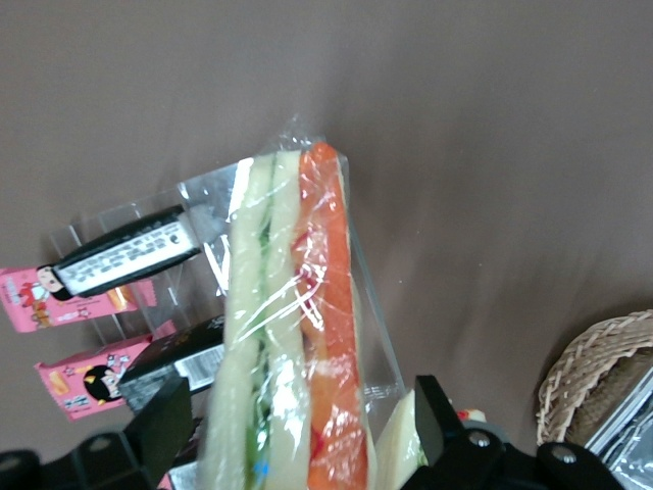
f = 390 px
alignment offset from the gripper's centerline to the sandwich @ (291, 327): Left: 0.2 inches and up: 1.0 inches.
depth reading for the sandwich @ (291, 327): 5.5 inches.
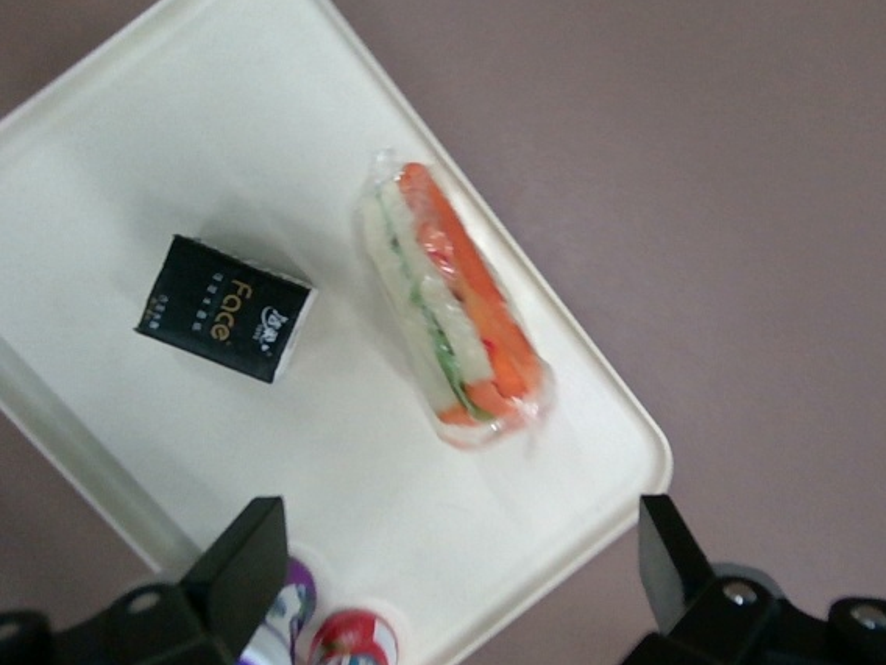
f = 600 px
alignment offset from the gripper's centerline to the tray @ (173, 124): Left: 6.6 inches and up: 4.8 inches.
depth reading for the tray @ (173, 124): 12.5 inches.
